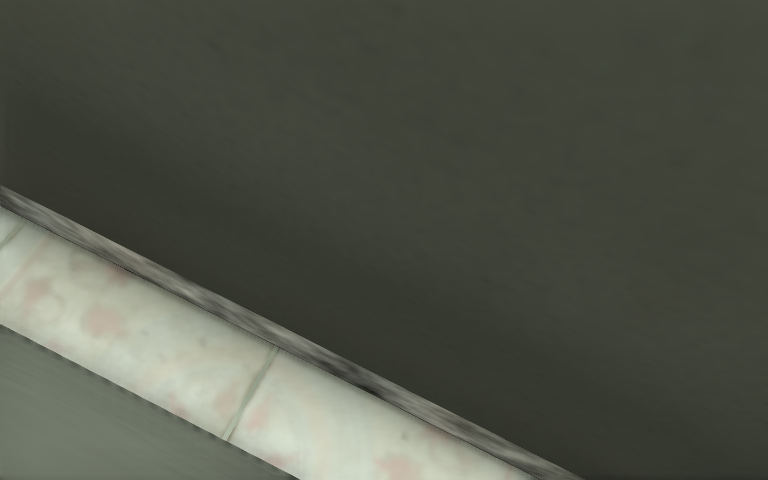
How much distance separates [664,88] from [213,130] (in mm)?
161

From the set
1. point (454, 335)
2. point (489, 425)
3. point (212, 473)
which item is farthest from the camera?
point (489, 425)

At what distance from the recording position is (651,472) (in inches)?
13.43

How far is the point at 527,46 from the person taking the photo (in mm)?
114

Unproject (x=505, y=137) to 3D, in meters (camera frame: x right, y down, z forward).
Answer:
(0.032, -0.027, 0.141)

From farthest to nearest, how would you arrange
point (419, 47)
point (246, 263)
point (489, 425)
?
point (489, 425) → point (246, 263) → point (419, 47)

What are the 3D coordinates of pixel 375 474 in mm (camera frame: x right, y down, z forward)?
(-8, 226, 509)

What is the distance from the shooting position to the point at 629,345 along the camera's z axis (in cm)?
20.9

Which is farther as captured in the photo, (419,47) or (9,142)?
(9,142)

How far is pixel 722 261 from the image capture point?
0.14m

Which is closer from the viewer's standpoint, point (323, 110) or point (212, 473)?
point (212, 473)

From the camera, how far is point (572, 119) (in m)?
0.13

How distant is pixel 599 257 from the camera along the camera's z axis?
16.8cm

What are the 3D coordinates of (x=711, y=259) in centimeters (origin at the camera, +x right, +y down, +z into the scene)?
(9.1, 0.5, 14.6)

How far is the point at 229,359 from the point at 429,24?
47.4 cm

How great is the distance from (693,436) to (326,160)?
0.22m

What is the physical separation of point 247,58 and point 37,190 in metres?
0.36

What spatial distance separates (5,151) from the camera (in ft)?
1.21

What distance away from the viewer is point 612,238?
0.515ft

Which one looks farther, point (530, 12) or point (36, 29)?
point (36, 29)

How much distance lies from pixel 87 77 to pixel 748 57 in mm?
228

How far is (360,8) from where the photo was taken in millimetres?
126

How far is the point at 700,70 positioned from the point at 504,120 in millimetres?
45
